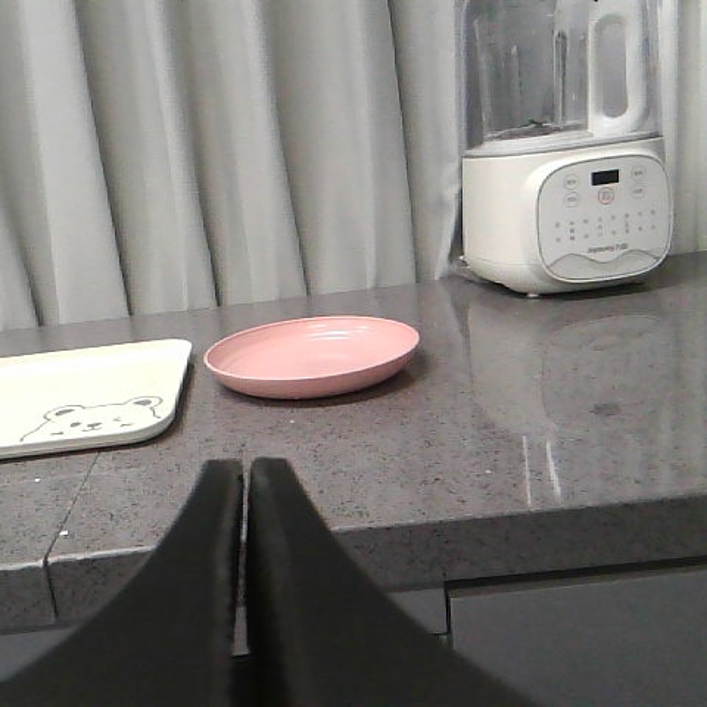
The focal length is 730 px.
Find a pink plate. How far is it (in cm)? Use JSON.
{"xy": [317, 357], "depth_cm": 71.3}
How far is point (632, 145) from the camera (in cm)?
79.9
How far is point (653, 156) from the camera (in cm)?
79.2
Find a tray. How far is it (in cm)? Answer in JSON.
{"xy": [81, 398], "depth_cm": 68.5}
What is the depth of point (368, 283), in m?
1.04
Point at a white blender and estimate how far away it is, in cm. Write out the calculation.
Position in the image: (566, 183)
Endpoints: (466, 147), (663, 145)
Span in pixels = sqrt((663 - 466)**2 + (147 - 145)**2) = 197 px
Actual span ~ 22.7 cm
Distance from the camera = focal length * actual span / span in pixels = 730 * 22.7 / 197 = 84.1 cm
